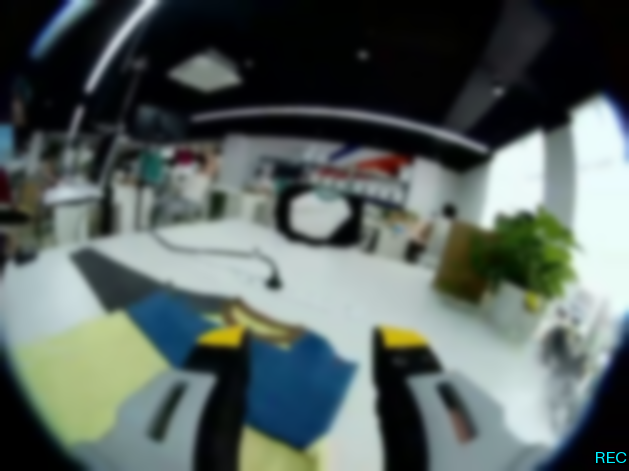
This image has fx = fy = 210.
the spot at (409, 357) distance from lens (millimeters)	72
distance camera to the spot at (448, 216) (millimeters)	2246
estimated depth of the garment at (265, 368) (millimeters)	208
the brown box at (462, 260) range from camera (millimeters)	562
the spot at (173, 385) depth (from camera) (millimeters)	43
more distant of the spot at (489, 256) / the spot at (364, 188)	spot at (364, 188)
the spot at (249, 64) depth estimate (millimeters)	1950
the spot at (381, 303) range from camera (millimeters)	463
